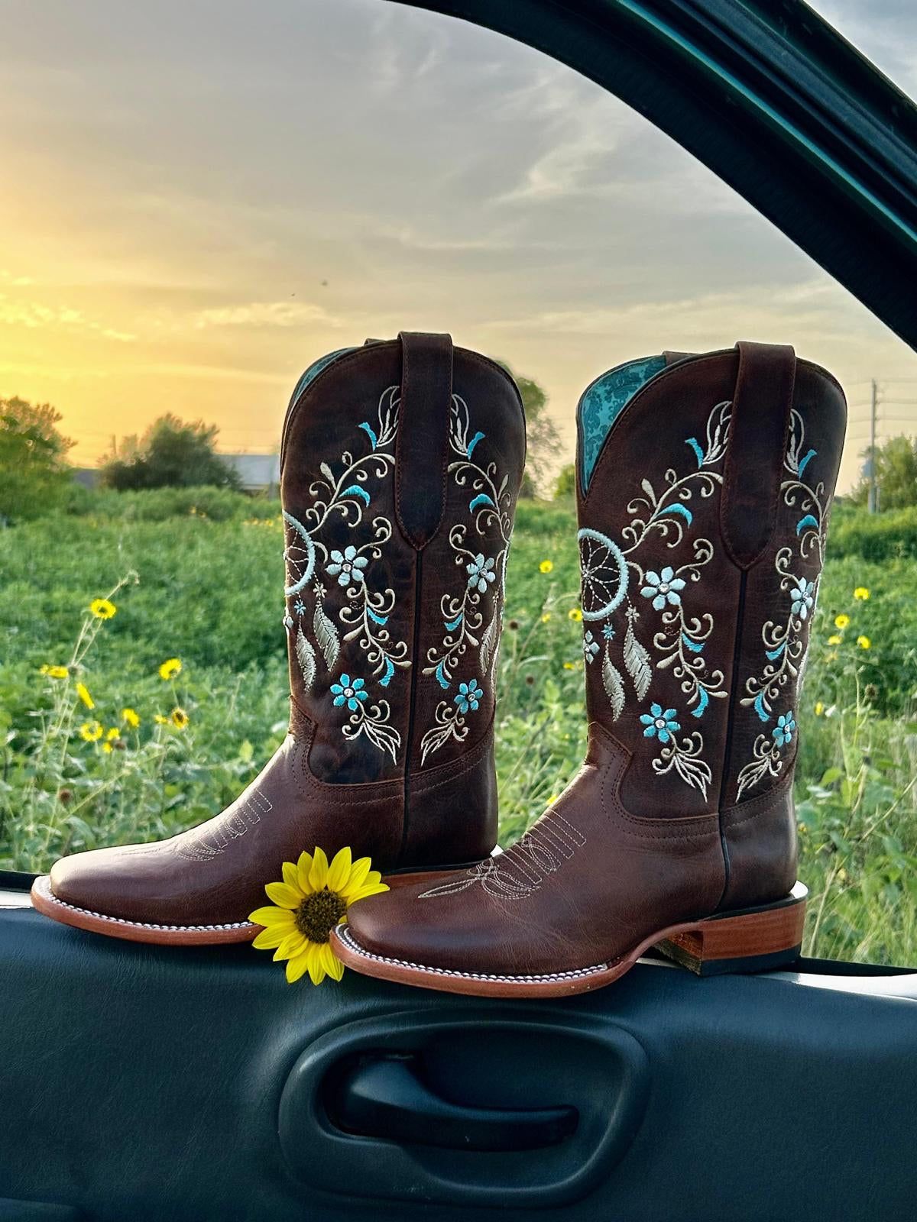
From the lens, the black door handle is about 0.95 meters away.
Measured point to point, the boot sole at (676, 941) and the spot at pixel (818, 494) are 0.26 meters apart.
A string stretched from the boot shaft at (702, 565) to the black door handle at (432, 1115) would measure 0.34 meters.
The Euclidean distance from the spot at pixel (464, 899) to the spot at pixel (696, 134) measures 0.43 meters.
